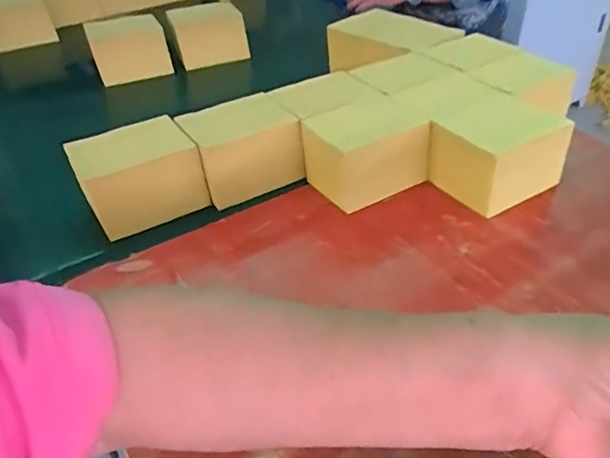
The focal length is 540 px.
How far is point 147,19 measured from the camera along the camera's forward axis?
1186mm

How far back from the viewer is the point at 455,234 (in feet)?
2.49

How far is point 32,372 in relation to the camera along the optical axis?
235 mm

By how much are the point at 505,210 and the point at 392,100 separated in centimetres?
24.5

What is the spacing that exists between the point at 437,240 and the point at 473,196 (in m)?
0.08

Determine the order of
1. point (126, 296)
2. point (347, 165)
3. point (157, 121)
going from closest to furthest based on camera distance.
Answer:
point (126, 296) → point (347, 165) → point (157, 121)

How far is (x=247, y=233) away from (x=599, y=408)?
61.0cm

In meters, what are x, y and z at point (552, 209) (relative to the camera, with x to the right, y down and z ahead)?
(0.378, -0.030, 0.818)

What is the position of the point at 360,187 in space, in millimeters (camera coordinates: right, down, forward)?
(80, -60, 777)

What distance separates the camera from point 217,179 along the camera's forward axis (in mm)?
801

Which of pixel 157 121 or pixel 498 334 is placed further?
pixel 157 121

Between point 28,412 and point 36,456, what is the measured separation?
21mm

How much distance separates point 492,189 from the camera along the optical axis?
2.452 ft

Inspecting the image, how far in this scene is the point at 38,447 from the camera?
23.4 centimetres

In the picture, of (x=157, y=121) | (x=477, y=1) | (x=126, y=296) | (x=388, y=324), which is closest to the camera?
(x=388, y=324)

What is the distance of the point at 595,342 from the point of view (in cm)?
21.1

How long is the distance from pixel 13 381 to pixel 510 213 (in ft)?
2.40

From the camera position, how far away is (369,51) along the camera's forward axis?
1.11 m

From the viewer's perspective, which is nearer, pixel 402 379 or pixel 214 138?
pixel 402 379

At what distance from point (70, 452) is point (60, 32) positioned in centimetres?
133.0

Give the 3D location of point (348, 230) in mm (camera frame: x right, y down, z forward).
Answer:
(63, 2, 771)

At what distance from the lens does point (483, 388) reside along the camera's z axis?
0.721 feet
